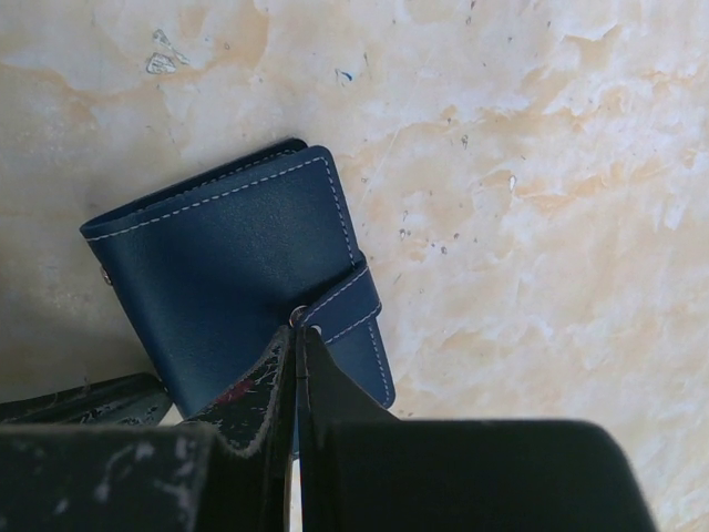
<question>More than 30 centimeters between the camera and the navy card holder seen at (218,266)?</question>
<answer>No.</answer>
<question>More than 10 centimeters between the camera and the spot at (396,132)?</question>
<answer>Yes.</answer>
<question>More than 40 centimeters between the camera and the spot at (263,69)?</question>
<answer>No.</answer>
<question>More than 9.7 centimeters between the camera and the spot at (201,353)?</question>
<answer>Yes.</answer>
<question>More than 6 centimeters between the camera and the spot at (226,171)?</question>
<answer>Yes.</answer>
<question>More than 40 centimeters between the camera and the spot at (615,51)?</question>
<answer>No.</answer>
